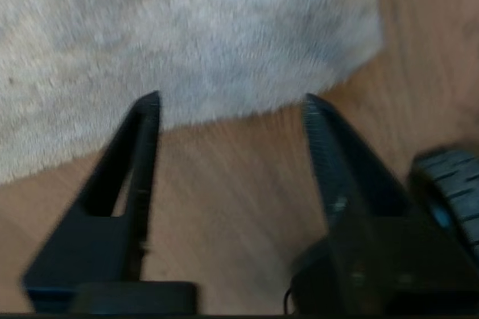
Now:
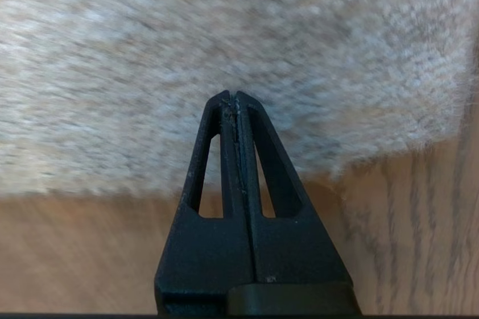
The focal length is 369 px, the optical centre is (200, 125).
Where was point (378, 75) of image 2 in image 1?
[360, 30]
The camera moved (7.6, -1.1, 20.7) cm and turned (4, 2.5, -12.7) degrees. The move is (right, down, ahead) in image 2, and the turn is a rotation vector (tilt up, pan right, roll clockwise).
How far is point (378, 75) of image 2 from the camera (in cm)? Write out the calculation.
In image 1: (360, 30)
Lens distortion: small
With the camera's turn undone = (360, 30) rotated by (-4, -2.5, 12.7) degrees = (353, 93)
Disparity in x = 353 − 378 = -25 px
Pixels from centre = 353 − 200 = 153 px
Depth = (focal length × move right − pixels from centre × move ahead) / disparity = (369 × 7.6 − 153 × 20.7) / (-25) = (2804.4 − 3167.1) / (-25) = -362.7 / (-25) = 14.5 cm
